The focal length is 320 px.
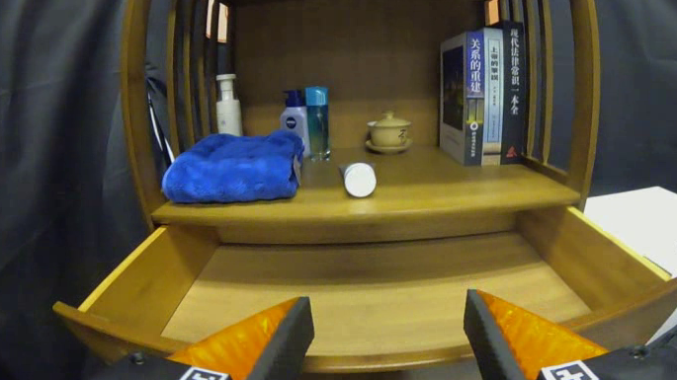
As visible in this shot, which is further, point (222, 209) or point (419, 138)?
point (419, 138)

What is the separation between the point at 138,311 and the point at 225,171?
0.220 metres

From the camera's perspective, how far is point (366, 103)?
2.121 feet

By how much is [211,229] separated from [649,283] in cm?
55.7

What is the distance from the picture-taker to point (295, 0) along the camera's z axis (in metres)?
0.575

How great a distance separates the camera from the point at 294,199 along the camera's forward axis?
1.300ft

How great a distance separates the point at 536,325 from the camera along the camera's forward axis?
97mm

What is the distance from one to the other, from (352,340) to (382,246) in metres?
0.196

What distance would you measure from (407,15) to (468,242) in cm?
52.7

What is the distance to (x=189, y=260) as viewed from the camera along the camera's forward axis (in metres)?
0.407

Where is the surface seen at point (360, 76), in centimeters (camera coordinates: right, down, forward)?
(3.9, -26.7, 62.7)

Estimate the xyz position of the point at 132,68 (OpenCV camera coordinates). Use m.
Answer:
(-0.255, -0.158, 0.305)

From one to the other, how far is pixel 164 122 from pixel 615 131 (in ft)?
5.832

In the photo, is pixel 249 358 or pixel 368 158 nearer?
pixel 249 358

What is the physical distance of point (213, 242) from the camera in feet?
1.580

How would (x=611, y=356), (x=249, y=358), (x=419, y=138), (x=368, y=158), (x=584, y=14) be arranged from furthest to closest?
(x=419, y=138) > (x=368, y=158) > (x=584, y=14) > (x=249, y=358) > (x=611, y=356)

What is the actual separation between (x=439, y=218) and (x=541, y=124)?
272 mm

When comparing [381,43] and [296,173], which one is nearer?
[296,173]

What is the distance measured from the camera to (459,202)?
1.143 feet

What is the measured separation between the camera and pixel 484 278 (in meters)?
0.365

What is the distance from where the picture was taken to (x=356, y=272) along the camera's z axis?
1.359 ft

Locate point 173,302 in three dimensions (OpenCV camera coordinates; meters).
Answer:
(-0.215, 0.163, 0.351)

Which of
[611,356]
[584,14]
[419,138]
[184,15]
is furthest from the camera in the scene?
[419,138]
